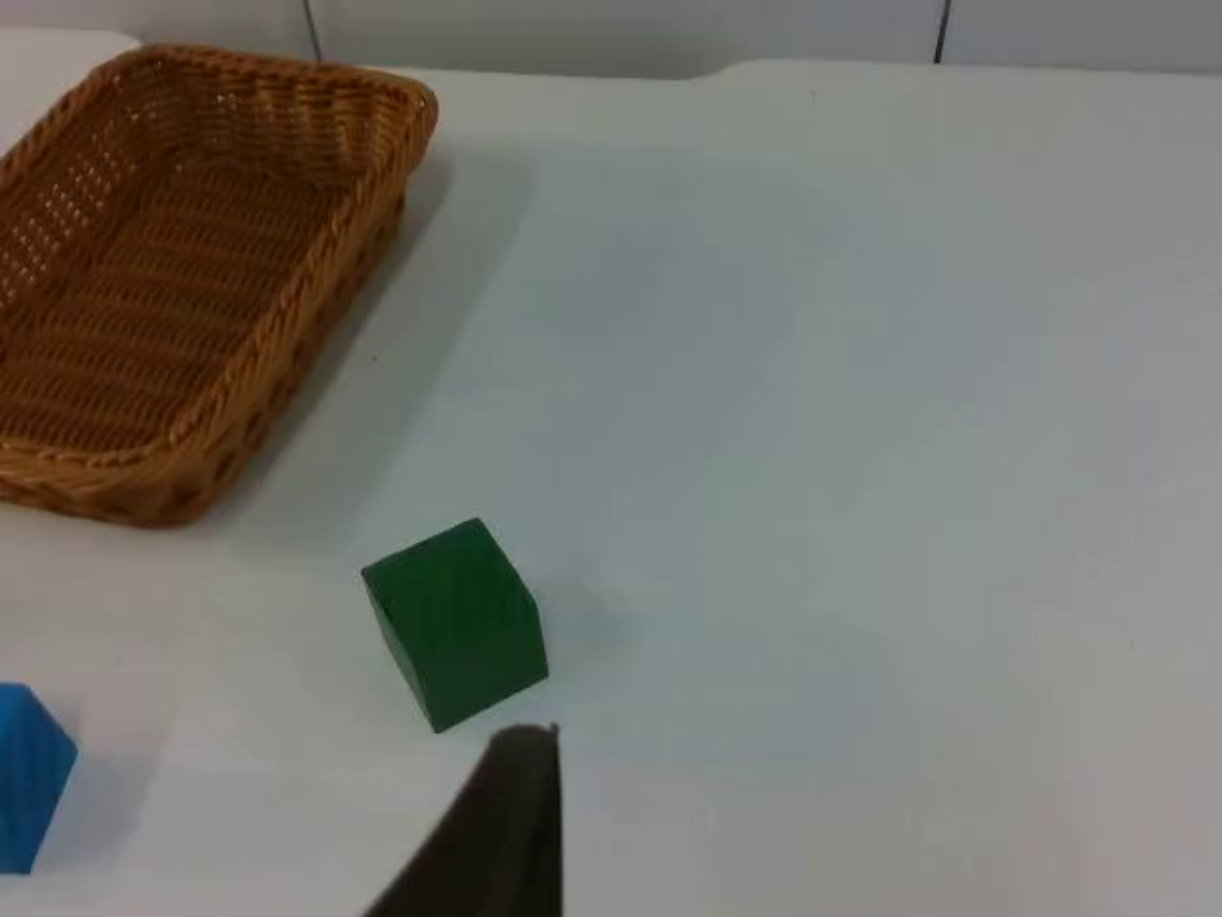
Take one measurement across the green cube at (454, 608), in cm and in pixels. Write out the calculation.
Physical span ≈ 6.6 cm
Endpoints: (420, 542), (501, 700)
Span in the image = √((501 - 420)² + (700 - 542)²) = 178 px
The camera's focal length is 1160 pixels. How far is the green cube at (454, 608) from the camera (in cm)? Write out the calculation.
Distance = focal length × physical span / span in the image = 1160 × 6.6 / 178 = 43.0 cm
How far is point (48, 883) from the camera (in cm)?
40.3
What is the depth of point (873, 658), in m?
0.446
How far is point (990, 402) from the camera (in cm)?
52.9
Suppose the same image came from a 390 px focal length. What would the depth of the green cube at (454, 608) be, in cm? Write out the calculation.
Distance = focal length × physical span / span in the image = 390 × 6.6 / 178 = 14.5 cm
